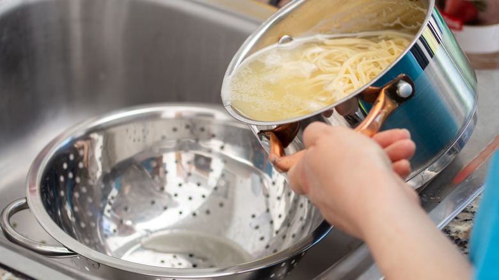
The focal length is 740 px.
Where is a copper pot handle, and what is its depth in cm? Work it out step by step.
Location: (365, 126)
Opposite edges: (270, 161), (412, 87)
Size in the image = √((412 − 270)² + (161 − 87)²) = 160 px
True size ≈ 11.5 cm
Depth = focal length × true size / size in the image = 740 × 11.5 / 160 = 53.2 cm
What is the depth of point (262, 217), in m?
0.753
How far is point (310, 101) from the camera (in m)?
0.599
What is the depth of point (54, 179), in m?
0.712
